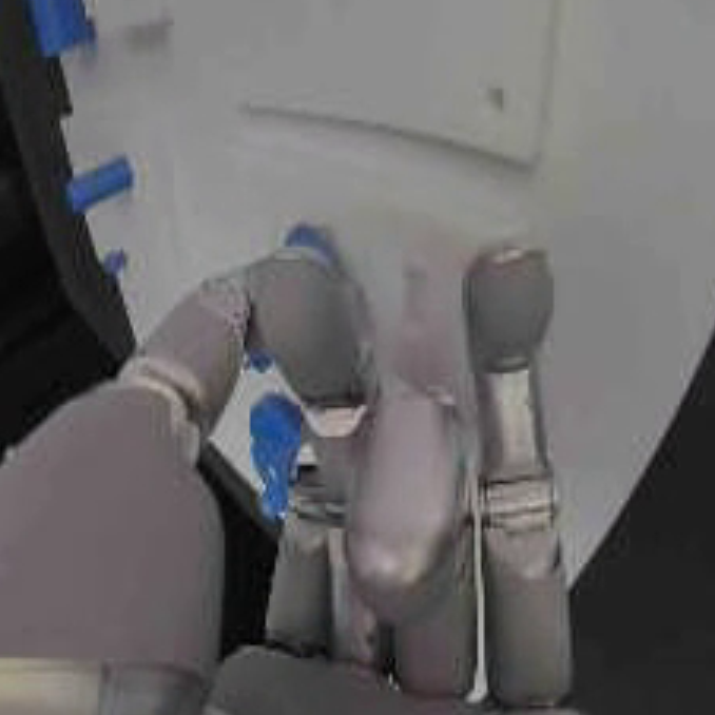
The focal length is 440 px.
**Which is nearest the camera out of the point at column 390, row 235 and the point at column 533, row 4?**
The point at column 533, row 4.

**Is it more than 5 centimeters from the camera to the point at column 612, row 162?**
Yep.

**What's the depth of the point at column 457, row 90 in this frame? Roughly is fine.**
10 centimeters.

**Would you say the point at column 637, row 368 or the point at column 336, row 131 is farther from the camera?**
The point at column 336, row 131.

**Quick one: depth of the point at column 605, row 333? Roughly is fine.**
10 centimeters.

